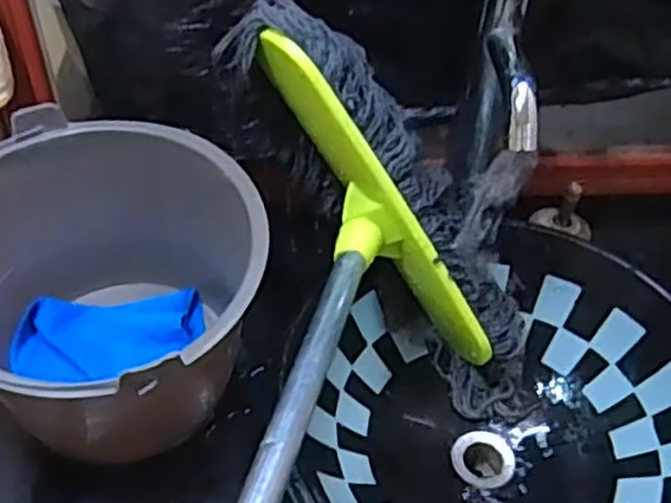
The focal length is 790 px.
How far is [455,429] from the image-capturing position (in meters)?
0.78

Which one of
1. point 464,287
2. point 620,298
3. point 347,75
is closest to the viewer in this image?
point 347,75

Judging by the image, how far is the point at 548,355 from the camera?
80.3cm

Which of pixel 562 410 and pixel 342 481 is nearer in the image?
pixel 342 481

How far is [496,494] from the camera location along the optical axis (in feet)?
2.42

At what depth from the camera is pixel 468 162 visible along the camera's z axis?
0.79m

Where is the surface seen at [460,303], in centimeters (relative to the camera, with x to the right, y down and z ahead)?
(11.1, 4.7, 70.4)

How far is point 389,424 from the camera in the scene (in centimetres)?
75.3

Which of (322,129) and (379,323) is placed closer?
(322,129)

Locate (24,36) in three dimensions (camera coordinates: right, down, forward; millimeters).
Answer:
(-288, -198, 719)

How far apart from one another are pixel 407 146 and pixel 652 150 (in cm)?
36.6

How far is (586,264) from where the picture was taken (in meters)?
0.79

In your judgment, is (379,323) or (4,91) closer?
(4,91)

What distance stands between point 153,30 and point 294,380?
37.1 cm

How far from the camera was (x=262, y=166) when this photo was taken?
2.556ft

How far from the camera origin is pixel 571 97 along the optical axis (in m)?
0.81

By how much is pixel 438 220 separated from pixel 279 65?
7.39 inches

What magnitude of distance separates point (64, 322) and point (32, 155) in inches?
6.19

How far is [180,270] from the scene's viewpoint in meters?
0.76

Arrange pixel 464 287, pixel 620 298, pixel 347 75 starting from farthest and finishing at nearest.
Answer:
pixel 620 298, pixel 464 287, pixel 347 75

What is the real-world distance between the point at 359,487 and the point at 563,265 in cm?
30.5

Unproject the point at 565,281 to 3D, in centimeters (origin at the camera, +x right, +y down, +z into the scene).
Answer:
(23.0, 3.0, 80.0)

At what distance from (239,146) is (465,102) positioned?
221 millimetres
